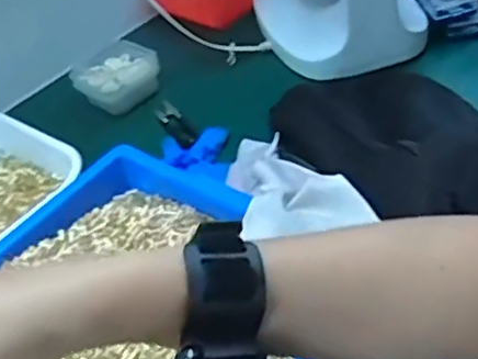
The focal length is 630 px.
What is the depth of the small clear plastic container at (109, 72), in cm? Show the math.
Edges: (86, 98), (156, 53)
Real size ≈ 9.7 cm
Apparent size = sqrt((156 - 86)^2 + (98 - 53)^2) = 83 px
Distance = focal length * real size / apparent size = 630 * 9.7 / 83 = 73.6 cm
